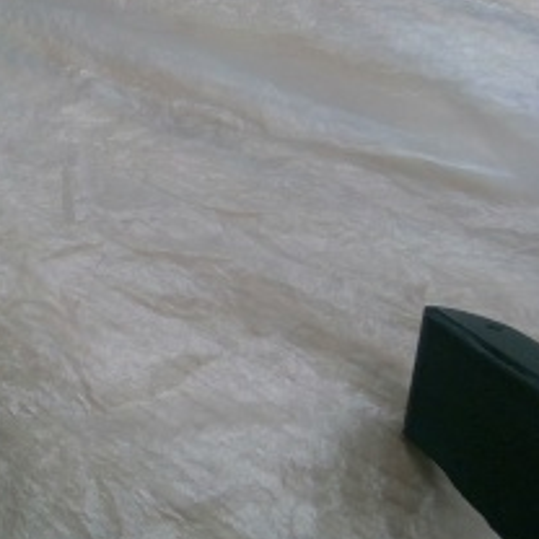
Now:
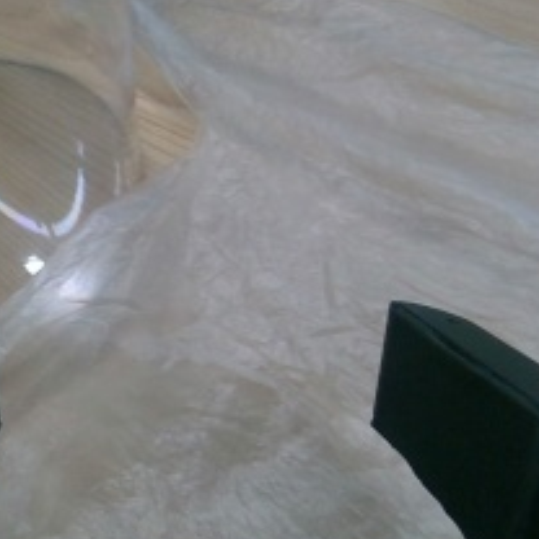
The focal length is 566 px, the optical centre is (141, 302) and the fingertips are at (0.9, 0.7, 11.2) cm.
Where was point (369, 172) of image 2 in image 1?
[116, 70]
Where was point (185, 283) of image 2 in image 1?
out of view
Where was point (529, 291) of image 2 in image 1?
[282, 180]
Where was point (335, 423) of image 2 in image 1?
[84, 359]
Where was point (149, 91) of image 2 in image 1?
out of view
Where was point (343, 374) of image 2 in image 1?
[87, 300]
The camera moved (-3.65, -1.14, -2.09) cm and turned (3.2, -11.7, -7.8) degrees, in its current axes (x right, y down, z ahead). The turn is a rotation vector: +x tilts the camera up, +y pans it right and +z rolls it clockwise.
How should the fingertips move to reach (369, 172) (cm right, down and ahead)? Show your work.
Same point in image 1: (116, 70)
Lens distortion: small
Corrected for the turn = (116, 70) rotated by (-3.2, 11.7, 7.8) degrees = (261, 109)
Disparity in x = 261 - 369 = -108 px
Pixels from centre = 261 - 141 = 120 px
Depth = (focal length * move right - pixels from centre * move ahead) / disparity = (566 * (-3.65) - 120 * (-2.09)) / (-108) = (-2065.9 - (-250.8)) / (-108) = -1815.1 / (-108) = 16.8 cm
Right of the camera = (x - centre x) * depth / focal length = (369 - 141) * 16.8 / 566 = 6.8 cm
Down from the camera = (y - centre y) * depth / focal length = (172 - 302) * 16.8 / 566 = -3.9 cm
Offset = (right, down, depth) - fingertips = (6.8, -3.9, 16.8) - (0.9, 0.7, 11.2) = (5.9, -4.6, 5.6) cm
Would closing now pinch that exact spot? no
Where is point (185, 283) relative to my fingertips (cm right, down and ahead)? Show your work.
Same point in image 1: out of view, so can't triangulate
Estimated depth: about 15.3 cm
Right of the camera = (x - centre x) * depth / focal length = (185 - 141) * 15.3 / 566 = 1.2 cm
Down from the camera = (y - centre y) * depth / focal length = (283 - 302) * 15.3 / 566 = -0.5 cm
Offset = (right, down, depth) - fingertips = (1.2, -0.5, 15.3) - (0.9, 0.7, 11.2) = (0.3, -1.2, 4.1) cm
Would closing now pinch that exact spot? no
